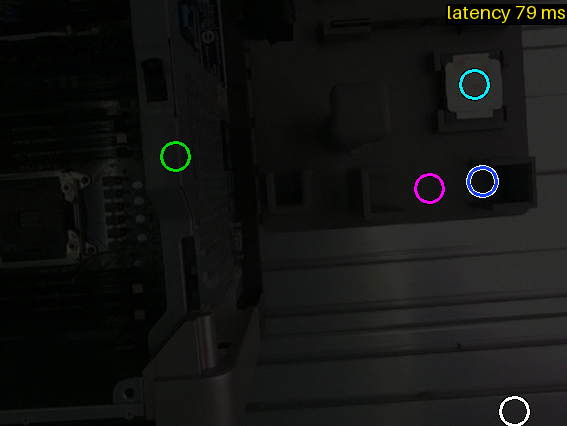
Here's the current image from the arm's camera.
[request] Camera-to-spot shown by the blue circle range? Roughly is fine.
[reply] 36 cm
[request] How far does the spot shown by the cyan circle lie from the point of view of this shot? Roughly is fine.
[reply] 34 cm
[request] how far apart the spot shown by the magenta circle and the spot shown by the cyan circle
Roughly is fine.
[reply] 9 cm
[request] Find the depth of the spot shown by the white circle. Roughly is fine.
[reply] 38 cm
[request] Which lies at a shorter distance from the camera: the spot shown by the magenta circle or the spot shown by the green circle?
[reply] the spot shown by the green circle
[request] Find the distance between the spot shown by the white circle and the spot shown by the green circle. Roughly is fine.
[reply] 36 cm
